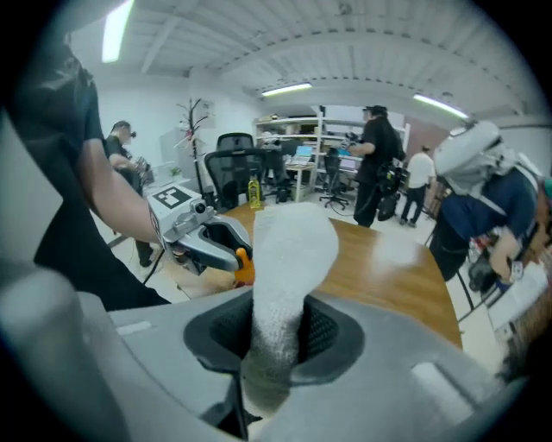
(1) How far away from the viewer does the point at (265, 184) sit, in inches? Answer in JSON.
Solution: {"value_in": 113.5}
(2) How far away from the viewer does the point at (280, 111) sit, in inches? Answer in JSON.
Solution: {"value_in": 138.7}
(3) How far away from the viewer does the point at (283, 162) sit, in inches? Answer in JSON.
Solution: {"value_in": 91.7}
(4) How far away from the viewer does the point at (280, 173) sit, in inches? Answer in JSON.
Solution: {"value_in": 94.6}
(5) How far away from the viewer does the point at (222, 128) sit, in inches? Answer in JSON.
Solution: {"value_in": 96.8}
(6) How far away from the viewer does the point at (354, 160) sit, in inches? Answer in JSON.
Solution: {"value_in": 100.1}
